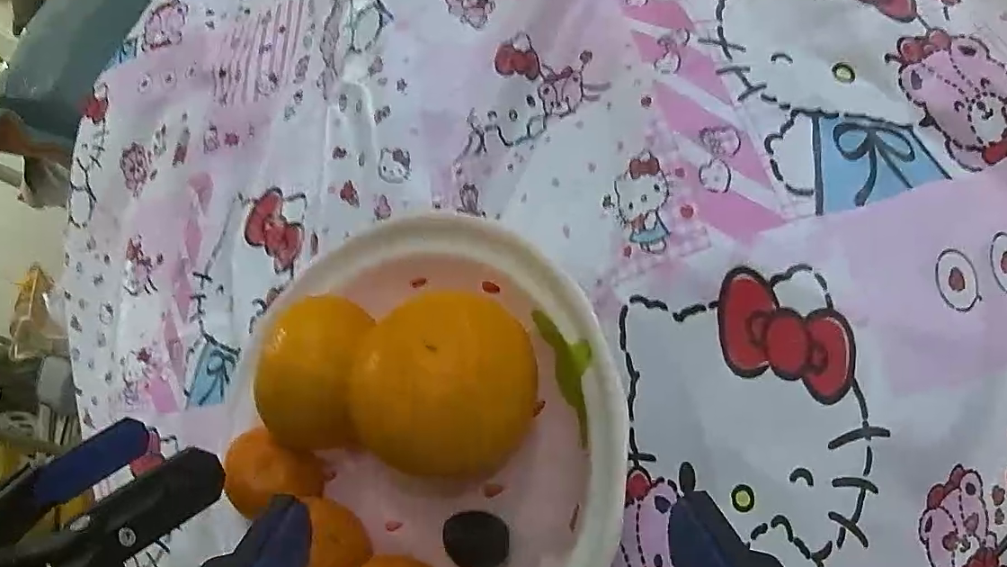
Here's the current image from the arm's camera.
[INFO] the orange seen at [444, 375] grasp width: 61 mm
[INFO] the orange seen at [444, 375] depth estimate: 165 mm
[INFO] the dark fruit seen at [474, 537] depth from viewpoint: 182 mm
